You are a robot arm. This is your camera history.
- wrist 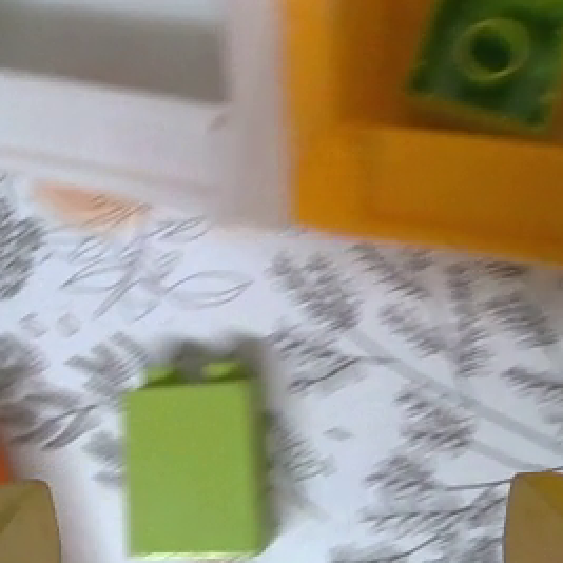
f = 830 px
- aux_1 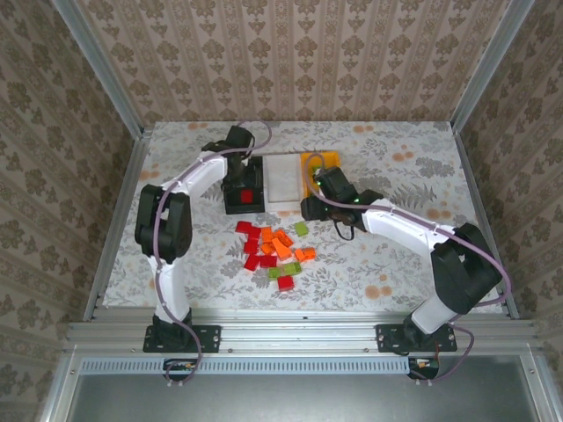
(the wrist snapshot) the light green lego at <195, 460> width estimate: 3.2 cm
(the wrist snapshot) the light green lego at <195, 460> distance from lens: 18.7 cm
